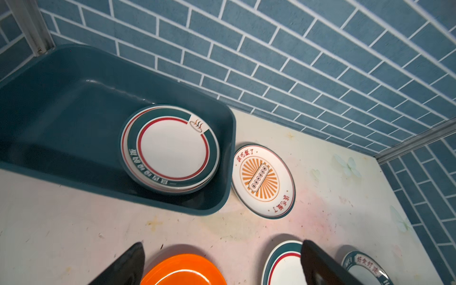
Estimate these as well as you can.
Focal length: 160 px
The physical width of the teal-and-red-rimmed plate near (170, 150) comes out to 19 cm.
Out of the teal-rimmed plate near (360, 264) and the teal-and-red-rimmed plate near (170, 150), closest to the camera is the teal-and-red-rimmed plate.
Looking through the camera, the dark teal plastic bin near (70, 98) is about 32 cm away.
